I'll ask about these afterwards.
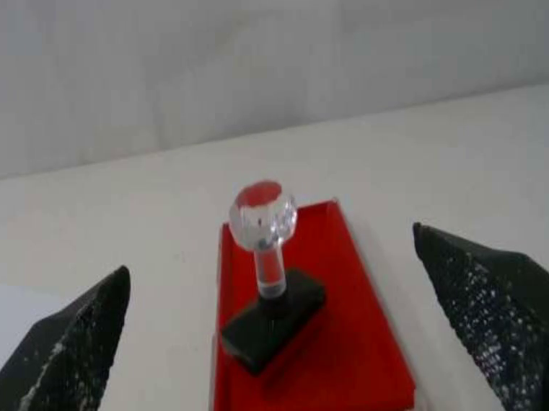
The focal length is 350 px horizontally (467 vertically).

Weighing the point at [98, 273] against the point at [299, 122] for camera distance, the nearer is the point at [98, 273].
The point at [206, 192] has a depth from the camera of 14 in.
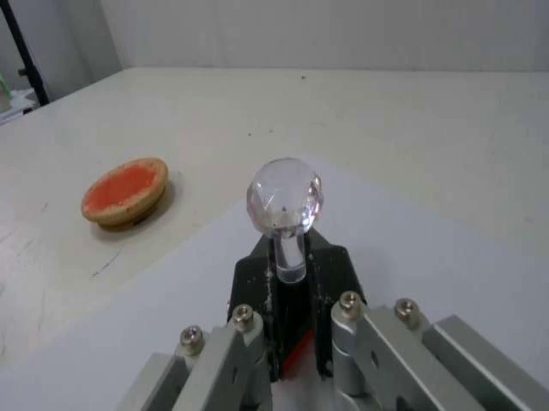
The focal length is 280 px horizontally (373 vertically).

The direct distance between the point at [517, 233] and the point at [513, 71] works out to 8 in.
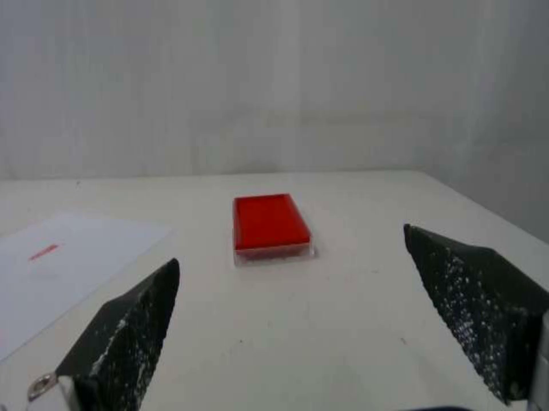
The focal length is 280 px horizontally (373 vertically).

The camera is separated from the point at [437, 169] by 24 in.
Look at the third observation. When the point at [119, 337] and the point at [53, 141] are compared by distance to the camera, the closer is the point at [119, 337].
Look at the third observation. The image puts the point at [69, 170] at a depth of 24 in.
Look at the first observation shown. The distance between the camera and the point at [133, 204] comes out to 14 in.
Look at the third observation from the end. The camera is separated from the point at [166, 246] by 12 in.
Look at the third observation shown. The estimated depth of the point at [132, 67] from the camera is 22 in.
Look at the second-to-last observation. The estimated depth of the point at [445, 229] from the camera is 7 in.
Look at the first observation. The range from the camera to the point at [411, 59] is 16 in.
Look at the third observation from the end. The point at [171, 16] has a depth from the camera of 16 in.
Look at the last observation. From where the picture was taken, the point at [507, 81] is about 21 in away.
